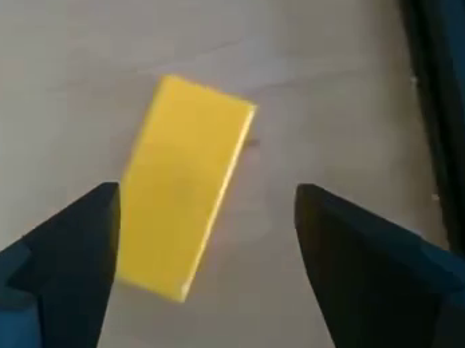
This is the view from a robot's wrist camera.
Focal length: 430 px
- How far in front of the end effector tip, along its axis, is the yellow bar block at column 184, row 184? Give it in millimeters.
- The yellow bar block at column 184, row 184 is 16 mm ahead.
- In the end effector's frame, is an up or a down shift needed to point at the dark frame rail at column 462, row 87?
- Move up.
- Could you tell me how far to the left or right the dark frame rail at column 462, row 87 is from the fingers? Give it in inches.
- Approximately 3.0 in right.
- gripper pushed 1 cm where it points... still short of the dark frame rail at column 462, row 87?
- Yes.
